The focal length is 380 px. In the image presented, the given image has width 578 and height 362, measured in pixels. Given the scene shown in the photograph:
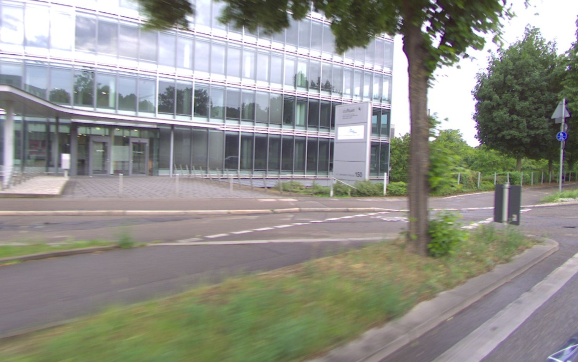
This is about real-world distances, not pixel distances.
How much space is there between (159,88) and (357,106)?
1519cm

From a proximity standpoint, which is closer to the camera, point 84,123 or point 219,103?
point 84,123

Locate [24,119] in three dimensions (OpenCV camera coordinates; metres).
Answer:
(-17.21, -3.82, 23.25)

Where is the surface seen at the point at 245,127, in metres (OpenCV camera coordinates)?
(-3.78, -4.36, 32.10)

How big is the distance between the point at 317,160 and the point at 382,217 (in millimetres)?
25698

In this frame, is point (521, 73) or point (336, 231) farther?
point (521, 73)

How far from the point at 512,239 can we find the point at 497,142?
2879cm

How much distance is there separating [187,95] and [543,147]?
89.9ft

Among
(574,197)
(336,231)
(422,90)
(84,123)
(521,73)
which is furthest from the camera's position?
(521,73)

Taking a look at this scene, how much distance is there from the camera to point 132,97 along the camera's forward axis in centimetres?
3100

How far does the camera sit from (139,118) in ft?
77.5

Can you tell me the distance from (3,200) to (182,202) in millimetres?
6322

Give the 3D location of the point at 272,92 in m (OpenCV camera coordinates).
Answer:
(-1.52, -7.53, 33.50)

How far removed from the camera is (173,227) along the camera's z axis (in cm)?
914

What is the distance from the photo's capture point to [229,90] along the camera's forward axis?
31.1 metres

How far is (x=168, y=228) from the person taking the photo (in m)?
9.07

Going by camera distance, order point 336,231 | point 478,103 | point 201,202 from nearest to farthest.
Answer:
point 336,231 → point 201,202 → point 478,103

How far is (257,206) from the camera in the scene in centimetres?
1310

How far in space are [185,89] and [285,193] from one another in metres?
16.5

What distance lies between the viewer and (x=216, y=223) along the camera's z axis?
9.93 meters

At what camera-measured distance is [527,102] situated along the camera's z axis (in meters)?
29.4

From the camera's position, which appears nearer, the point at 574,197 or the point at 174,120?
the point at 574,197

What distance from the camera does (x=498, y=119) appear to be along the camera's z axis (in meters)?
31.7
